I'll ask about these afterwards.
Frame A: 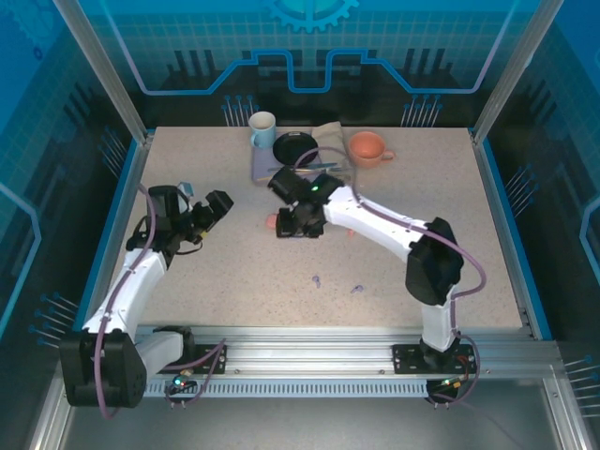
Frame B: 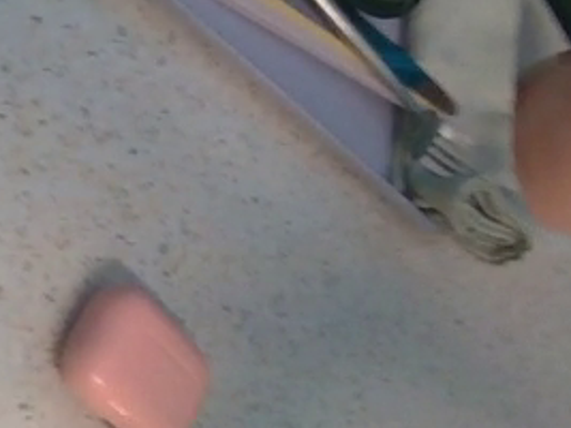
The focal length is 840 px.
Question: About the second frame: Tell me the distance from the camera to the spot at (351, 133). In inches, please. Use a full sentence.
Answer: The distance between the camera and the spot at (351, 133) comes out to 17 in.

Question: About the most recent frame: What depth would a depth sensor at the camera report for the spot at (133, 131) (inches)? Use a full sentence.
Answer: Measured from the camera, the spot at (133, 131) is 12 in away.

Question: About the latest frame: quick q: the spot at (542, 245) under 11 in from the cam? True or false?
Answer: False.

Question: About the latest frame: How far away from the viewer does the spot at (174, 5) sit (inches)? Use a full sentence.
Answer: The distance from the camera to the spot at (174, 5) is 13 in.

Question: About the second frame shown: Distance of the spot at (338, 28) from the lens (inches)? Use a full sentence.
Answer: As far as I can tell, the spot at (338, 28) is 16 in from the camera.

